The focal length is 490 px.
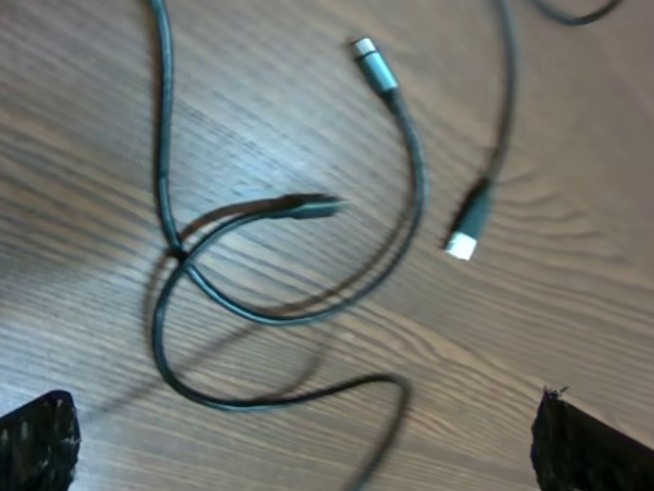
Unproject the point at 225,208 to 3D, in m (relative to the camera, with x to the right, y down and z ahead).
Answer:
(-0.047, -0.017, 0.222)

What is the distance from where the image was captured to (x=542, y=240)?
13.31 inches

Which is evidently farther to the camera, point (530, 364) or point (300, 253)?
point (530, 364)

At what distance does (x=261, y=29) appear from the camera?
210 millimetres

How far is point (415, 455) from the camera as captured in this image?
328 millimetres

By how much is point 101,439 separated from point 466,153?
243mm

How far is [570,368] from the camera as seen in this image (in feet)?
1.298

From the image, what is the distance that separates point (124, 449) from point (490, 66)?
278 millimetres

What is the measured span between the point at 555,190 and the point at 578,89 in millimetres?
66

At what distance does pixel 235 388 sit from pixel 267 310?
0.044m

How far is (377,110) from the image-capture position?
24.9cm

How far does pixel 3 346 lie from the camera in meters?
0.190

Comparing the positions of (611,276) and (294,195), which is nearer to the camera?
(294,195)

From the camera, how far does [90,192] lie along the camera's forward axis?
7.59 inches

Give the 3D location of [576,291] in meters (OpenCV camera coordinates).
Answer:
(0.189, 0.035, 0.372)

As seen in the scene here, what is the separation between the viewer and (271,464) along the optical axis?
0.271 metres

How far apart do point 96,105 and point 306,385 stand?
17.4cm

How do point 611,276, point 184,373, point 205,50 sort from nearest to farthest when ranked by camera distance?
point 205,50 < point 184,373 < point 611,276

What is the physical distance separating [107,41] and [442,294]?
0.737 feet

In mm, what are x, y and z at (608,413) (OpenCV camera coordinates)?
(254, 152, 443)

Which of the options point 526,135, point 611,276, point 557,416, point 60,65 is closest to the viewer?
point 557,416

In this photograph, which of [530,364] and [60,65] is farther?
[530,364]

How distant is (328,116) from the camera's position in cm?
23.6
